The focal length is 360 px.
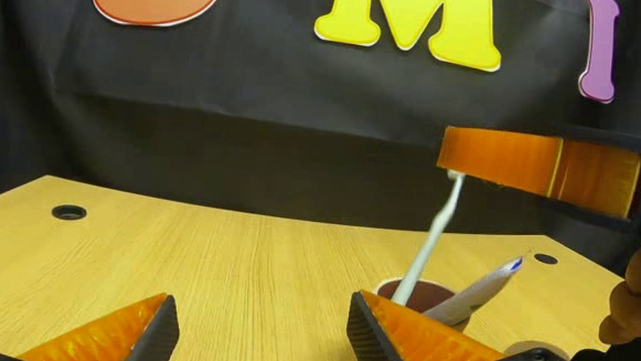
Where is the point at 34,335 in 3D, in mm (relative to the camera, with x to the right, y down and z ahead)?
(-211, 144, 180)

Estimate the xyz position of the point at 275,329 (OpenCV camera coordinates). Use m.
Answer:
(-0.037, 0.155, 0.294)

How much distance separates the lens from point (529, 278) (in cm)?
48.0

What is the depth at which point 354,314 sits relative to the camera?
0.468 feet

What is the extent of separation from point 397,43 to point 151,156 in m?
0.47

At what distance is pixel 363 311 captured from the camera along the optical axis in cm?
13.2

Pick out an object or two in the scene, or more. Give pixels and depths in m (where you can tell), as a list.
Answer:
- toothpaste tube [482, 288]
- white toothbrush [433, 236]
- wooden desk [231, 269]: 0.384 m
- cup [416, 294]

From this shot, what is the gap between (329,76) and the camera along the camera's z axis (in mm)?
543

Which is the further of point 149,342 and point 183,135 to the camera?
point 183,135

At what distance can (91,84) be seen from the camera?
0.49 metres

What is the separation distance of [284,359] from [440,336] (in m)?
0.19

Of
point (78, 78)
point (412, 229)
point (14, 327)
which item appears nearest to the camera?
point (14, 327)

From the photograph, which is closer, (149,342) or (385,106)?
(149,342)

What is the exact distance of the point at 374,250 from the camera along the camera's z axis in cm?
52.8

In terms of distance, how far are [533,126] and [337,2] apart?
45.3cm

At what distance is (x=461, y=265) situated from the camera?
1.665ft

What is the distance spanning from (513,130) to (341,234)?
392mm

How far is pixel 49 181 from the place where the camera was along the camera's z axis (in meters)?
0.48
